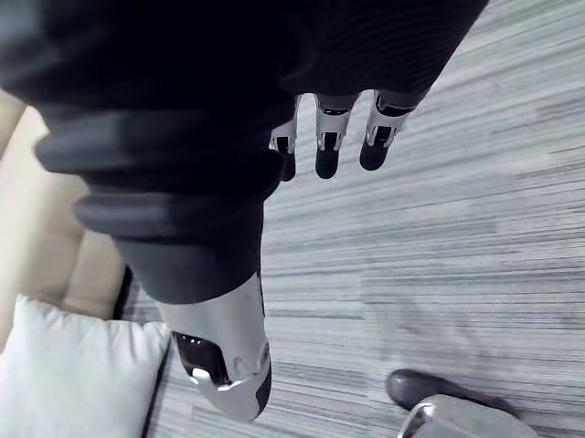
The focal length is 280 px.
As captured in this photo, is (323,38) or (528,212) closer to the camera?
(323,38)

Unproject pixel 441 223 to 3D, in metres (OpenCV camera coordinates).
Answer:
(0.288, -0.013, 0.511)

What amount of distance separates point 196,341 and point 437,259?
519 mm

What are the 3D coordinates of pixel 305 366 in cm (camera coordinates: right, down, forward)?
(4.2, 27.9, 56.3)

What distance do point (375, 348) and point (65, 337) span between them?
710mm

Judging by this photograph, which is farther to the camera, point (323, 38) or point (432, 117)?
point (432, 117)

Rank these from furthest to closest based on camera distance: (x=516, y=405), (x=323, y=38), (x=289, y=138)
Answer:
(x=516, y=405), (x=289, y=138), (x=323, y=38)

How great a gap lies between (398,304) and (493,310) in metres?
0.141

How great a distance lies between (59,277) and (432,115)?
101.2 cm

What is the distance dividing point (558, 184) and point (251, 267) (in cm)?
58.8

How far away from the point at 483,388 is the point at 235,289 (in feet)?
1.675

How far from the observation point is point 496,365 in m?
0.411

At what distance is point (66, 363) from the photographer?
24.39 inches

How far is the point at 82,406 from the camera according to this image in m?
0.597

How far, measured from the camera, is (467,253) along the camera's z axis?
476 millimetres

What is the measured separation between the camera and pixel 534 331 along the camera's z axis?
1.323ft

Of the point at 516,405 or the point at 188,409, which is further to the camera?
the point at 188,409

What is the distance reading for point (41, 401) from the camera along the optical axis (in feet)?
1.849

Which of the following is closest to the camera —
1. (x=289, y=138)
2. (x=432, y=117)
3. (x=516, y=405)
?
(x=289, y=138)

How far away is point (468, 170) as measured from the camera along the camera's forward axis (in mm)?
514

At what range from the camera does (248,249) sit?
0.221 feet

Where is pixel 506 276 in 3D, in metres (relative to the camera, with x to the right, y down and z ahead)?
(0.353, 0.075, 0.439)

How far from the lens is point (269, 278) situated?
66.7 cm
